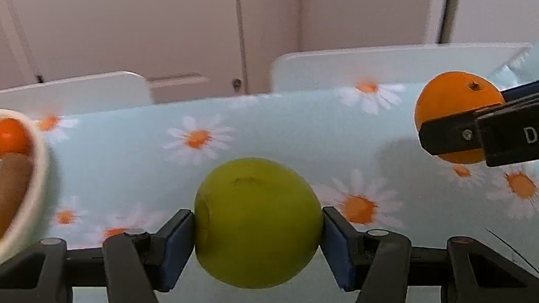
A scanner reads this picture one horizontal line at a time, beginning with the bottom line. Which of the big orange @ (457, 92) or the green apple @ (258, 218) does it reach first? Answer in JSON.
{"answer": "the green apple"}
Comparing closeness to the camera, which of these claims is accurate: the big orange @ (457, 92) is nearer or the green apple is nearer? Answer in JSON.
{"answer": "the green apple is nearer"}
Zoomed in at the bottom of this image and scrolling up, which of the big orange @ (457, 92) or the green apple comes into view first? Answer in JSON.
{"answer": "the green apple"}
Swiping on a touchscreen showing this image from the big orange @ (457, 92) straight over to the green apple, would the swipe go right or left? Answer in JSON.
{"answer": "left"}
